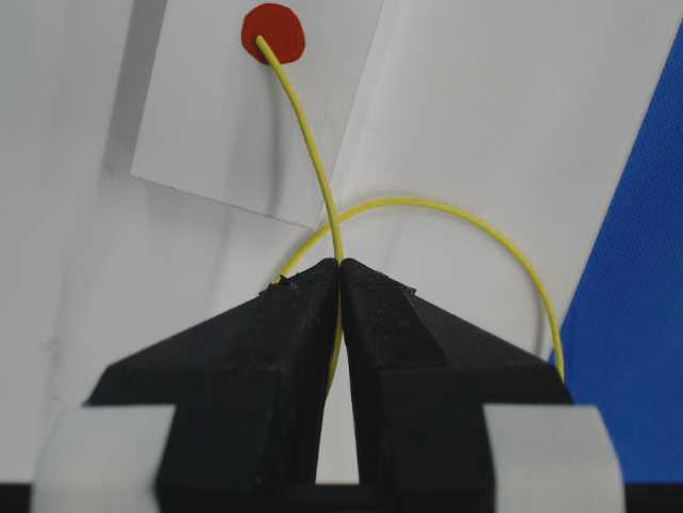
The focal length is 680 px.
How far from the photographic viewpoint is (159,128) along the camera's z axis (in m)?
0.185

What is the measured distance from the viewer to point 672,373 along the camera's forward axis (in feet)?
0.797

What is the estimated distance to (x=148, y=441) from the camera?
66mm

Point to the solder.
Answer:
[311,150]

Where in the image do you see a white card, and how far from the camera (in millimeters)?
(215, 119), 185 millimeters

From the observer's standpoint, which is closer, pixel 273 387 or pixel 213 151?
pixel 273 387

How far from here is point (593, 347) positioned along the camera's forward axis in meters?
0.240

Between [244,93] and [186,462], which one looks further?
[244,93]

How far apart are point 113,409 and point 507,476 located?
0.040 m

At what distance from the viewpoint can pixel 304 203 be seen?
192mm

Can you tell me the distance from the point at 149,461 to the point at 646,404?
0.229 meters

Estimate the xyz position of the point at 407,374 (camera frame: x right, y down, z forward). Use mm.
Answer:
(9, 14, 76)

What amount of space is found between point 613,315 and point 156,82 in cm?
16.9

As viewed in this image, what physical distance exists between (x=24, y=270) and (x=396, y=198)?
0.388ft

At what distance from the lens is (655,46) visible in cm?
20.4

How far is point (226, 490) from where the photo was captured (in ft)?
0.203

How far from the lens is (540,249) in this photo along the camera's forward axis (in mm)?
218

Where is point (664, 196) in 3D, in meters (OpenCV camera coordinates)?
(0.111, -0.019, 0.224)

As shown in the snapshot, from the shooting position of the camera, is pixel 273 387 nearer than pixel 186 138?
Yes
